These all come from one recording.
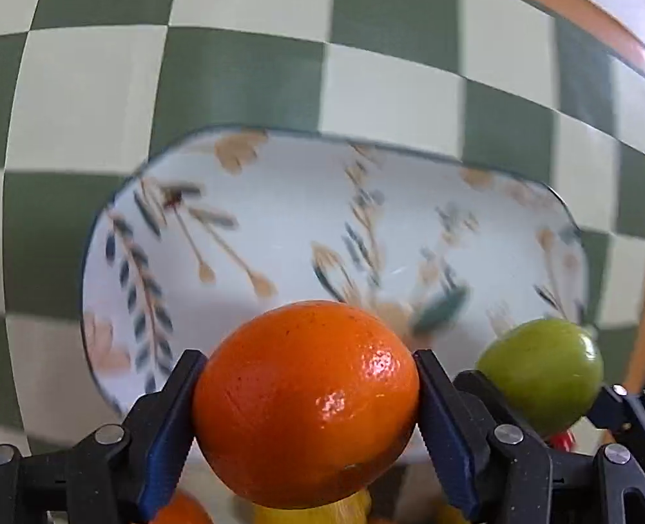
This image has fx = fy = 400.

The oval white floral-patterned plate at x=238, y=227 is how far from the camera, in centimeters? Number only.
17.5
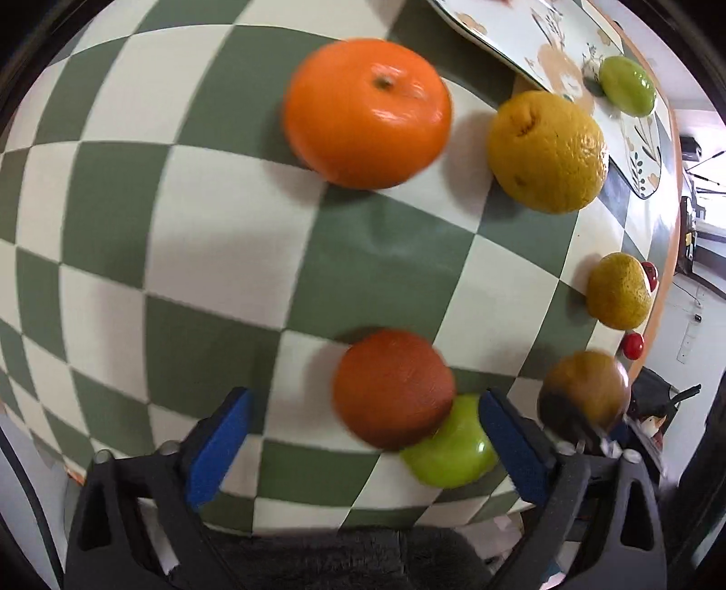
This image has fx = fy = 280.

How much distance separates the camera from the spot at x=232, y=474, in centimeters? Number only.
14.0
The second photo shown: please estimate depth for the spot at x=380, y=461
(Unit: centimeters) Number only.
15.6
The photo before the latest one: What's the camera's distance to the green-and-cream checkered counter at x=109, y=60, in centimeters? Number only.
15.3
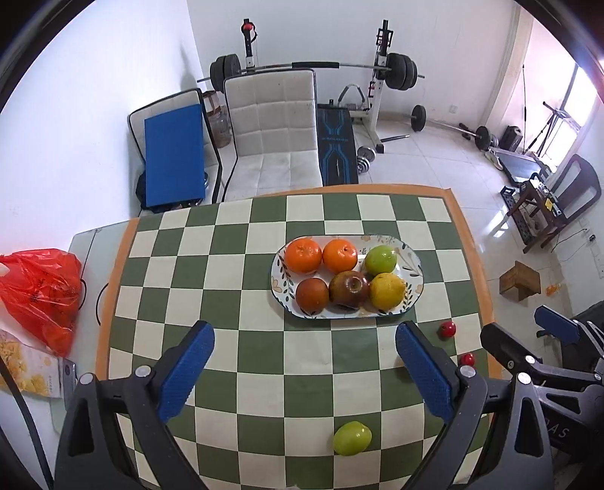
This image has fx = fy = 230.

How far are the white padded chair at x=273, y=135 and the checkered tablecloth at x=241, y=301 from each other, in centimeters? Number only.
87.0
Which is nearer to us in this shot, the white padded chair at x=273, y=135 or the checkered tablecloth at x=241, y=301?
checkered tablecloth
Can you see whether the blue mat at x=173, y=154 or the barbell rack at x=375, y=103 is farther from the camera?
barbell rack
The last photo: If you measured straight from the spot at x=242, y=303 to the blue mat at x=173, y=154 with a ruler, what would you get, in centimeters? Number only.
80.7
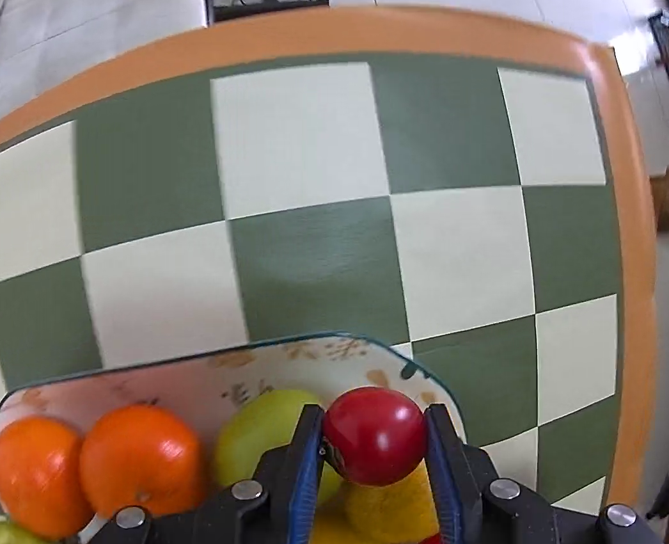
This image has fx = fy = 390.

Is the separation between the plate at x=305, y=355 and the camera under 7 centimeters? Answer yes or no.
No.
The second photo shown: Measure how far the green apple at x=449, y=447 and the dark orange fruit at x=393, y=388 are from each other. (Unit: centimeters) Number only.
5.2
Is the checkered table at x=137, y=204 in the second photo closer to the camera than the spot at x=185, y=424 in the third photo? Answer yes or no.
Yes.
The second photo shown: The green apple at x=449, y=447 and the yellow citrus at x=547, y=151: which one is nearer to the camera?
yellow citrus
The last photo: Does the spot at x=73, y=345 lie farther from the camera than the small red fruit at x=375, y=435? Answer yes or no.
Yes.
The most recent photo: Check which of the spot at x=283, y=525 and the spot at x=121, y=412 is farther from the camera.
spot at x=121, y=412
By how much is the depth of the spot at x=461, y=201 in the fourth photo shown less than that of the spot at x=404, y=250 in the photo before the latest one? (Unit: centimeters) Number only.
22.1
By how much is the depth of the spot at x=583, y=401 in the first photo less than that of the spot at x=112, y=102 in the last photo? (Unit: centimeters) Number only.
3.0
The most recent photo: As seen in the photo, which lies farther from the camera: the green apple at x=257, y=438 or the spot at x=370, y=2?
spot at x=370, y=2
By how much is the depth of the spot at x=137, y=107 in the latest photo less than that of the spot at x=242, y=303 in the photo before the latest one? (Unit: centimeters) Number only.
23.4
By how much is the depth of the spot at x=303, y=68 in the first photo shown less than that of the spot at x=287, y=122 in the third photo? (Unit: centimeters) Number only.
75.4
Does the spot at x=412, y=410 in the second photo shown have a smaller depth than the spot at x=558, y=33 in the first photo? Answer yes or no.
Yes.
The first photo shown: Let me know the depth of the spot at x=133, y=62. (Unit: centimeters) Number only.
15.7
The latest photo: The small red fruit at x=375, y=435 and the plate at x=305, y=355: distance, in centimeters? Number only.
6.8
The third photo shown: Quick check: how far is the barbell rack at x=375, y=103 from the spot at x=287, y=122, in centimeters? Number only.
114.6
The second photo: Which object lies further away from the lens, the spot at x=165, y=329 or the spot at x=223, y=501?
spot at x=223, y=501
